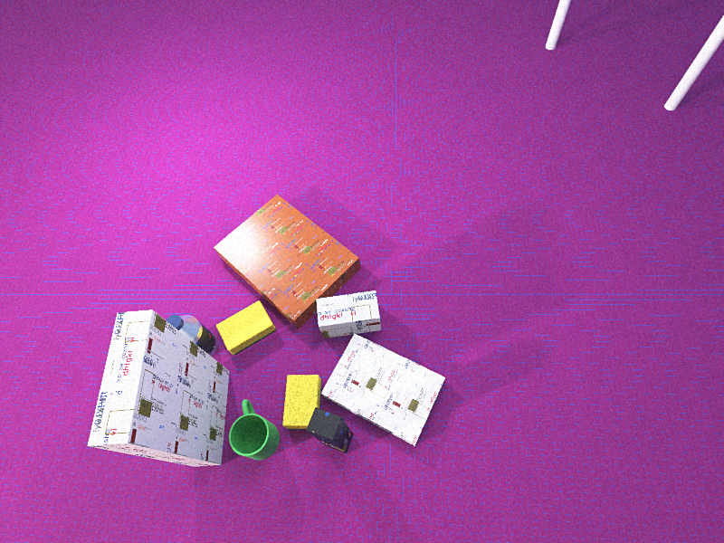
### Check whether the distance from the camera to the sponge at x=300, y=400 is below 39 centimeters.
No.

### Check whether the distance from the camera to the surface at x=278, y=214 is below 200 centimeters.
Yes.

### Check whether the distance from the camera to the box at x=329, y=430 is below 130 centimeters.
Yes.

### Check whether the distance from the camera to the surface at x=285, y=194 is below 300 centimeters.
Yes.

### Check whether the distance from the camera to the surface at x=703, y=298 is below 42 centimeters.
No.

